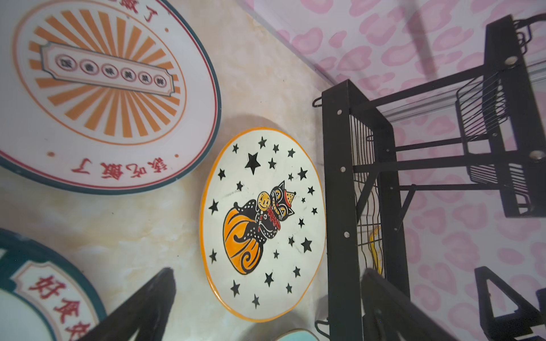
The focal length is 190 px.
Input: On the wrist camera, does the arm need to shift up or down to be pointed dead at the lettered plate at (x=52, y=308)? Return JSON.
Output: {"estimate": "down"}
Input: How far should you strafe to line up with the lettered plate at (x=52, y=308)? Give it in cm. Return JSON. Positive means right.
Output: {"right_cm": -13.2}
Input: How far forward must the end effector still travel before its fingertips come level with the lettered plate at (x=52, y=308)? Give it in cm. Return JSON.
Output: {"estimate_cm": 1.0}
